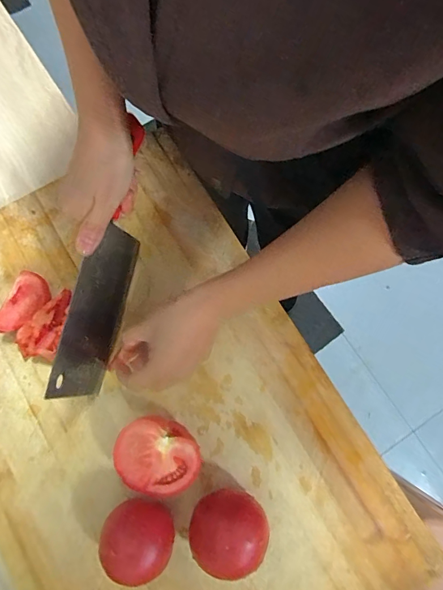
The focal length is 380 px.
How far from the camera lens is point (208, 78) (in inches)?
6.41

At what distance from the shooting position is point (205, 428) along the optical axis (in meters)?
0.397

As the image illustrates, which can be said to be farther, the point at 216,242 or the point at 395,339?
the point at 395,339

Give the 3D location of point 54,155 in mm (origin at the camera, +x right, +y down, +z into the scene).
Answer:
(-206, -172, 473)

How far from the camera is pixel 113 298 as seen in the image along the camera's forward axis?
1.281ft

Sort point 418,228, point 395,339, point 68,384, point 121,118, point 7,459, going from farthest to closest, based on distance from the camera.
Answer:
point 395,339 → point 7,459 → point 68,384 → point 121,118 → point 418,228

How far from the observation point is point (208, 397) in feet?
1.322

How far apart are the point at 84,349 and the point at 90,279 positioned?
0.222 ft

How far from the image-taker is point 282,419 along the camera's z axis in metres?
0.397

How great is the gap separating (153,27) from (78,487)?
0.394 meters

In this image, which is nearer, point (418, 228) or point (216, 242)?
point (418, 228)

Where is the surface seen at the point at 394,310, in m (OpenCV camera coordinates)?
(0.541, 0.047, 1.200)

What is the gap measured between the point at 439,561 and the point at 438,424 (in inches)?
34.59

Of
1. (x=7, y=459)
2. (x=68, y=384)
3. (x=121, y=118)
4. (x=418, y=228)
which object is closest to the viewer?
(x=418, y=228)

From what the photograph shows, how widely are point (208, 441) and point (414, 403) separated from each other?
3.217 feet

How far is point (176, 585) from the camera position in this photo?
0.366 m

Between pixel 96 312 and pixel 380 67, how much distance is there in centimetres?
31.2

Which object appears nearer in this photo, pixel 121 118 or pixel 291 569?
pixel 121 118

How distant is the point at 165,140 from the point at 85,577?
46.8 centimetres

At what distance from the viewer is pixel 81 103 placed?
30.6cm

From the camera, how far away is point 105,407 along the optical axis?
0.398 meters

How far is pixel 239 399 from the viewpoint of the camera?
402mm

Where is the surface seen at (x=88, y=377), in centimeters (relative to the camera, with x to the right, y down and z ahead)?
(-13.0, 8.1, 37.5)
